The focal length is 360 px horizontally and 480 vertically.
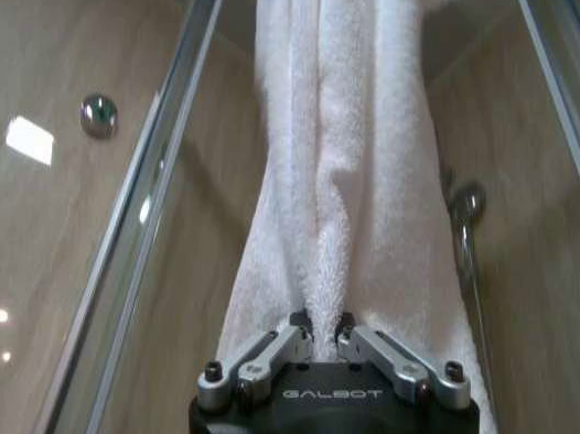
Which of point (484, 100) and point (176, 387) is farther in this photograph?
point (484, 100)

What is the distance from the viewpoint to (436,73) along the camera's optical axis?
129.6 centimetres

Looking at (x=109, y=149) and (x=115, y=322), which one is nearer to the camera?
(x=115, y=322)

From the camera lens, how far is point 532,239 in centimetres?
86.8

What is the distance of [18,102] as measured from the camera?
89.2 centimetres

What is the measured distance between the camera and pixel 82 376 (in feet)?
1.402

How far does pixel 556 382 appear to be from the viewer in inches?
29.34

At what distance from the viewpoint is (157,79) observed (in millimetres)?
1129

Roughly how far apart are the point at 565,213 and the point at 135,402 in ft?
3.395

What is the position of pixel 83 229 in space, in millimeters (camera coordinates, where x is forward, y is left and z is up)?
(877, 496, -22)

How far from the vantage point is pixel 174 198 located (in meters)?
1.014

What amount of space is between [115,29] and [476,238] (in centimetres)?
117.9

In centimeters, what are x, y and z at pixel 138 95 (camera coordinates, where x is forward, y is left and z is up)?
(107.9, 45.3, 27.5)

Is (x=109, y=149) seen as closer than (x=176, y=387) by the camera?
No

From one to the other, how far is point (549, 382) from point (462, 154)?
56.7cm

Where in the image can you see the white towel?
[343,155]

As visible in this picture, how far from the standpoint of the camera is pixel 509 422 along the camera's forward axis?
0.809m

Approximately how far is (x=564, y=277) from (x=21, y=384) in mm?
1153
